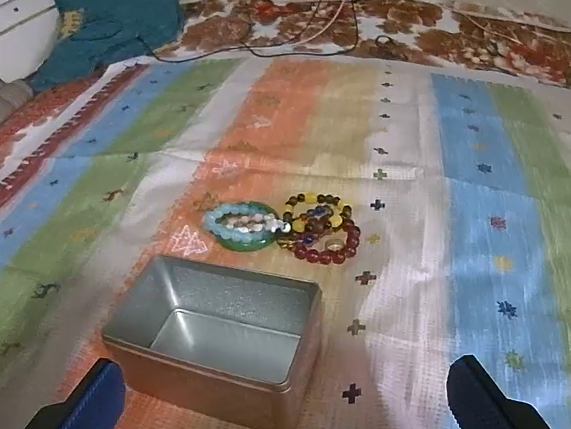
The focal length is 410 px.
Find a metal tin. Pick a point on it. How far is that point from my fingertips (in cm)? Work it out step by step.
Where the fingertips would meet: pixel (296, 366), depth: about 12.9 cm
Metal tin: pixel (220, 343), depth: about 33.3 cm
Ahead = object depth - fingertip depth = 33.3 - 12.9 = 20.4 cm
Right of the fingertips: about -6.1 cm
Down from the fingertips: about 3.9 cm
Total distance = sqrt(ahead^2 + right^2 + down^2) = sqrt(20.4^2 + (-6.1)^2 + 3.9^2) = 21.6 cm
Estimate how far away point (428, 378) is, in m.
0.29
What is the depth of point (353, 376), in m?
0.30
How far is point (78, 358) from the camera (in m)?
0.31
